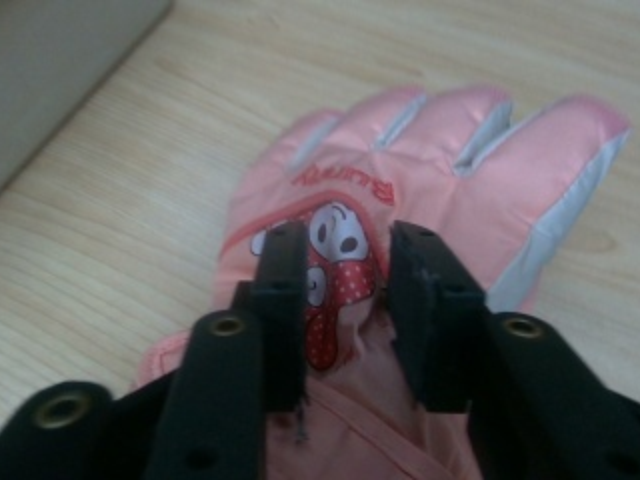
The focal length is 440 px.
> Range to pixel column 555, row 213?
115mm
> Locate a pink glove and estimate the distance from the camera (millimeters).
column 401, row 201, 126mm
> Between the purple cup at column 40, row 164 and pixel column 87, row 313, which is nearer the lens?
This photo doesn't show any purple cup.
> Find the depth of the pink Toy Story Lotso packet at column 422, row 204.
There isn't a pink Toy Story Lotso packet in this view.
